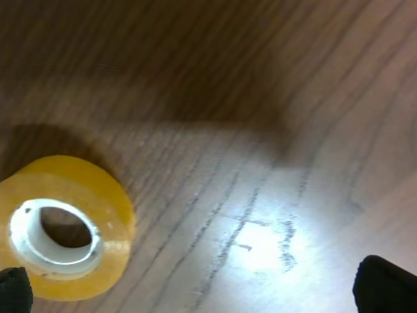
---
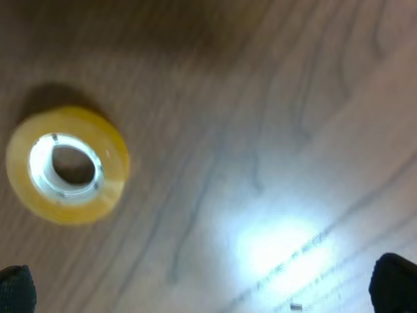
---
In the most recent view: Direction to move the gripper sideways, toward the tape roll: left.
